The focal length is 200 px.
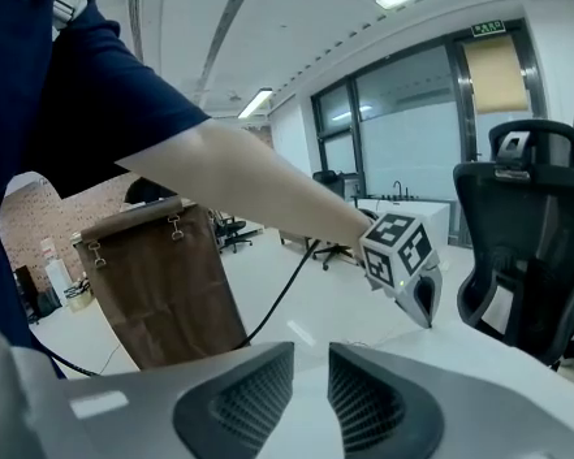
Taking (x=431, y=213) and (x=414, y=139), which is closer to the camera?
(x=431, y=213)

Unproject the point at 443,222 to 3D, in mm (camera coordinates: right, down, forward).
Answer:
(1814, -108, 1875)

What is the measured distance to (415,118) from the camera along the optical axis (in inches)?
81.70

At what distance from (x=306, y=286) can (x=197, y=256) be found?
1.588 metres

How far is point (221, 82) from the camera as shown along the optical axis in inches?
110.70

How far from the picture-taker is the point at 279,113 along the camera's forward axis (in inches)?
161.62

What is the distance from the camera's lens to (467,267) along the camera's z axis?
1.498 metres

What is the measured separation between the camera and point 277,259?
9.201 ft

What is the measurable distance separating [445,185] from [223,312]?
2.719 meters

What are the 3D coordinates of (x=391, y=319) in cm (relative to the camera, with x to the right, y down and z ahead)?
(77.8, 67.8, 125.8)

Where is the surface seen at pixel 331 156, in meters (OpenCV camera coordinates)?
(0.829, -1.422, 3.634)

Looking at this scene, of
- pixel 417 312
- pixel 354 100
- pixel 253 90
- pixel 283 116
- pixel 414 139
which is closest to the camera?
pixel 417 312

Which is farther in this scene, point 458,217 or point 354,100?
point 354,100

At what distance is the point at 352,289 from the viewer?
1742mm

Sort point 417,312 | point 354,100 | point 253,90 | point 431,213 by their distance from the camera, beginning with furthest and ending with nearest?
1. point 253,90
2. point 354,100
3. point 431,213
4. point 417,312

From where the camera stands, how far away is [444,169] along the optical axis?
76.44 inches

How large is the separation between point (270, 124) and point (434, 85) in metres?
3.644

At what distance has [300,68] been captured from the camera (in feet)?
9.304

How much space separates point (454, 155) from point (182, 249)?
275.5 cm

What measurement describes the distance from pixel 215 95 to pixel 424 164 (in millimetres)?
3617

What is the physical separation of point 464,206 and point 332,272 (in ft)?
5.588

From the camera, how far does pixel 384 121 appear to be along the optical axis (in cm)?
248.9

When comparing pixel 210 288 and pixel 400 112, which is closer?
pixel 210 288
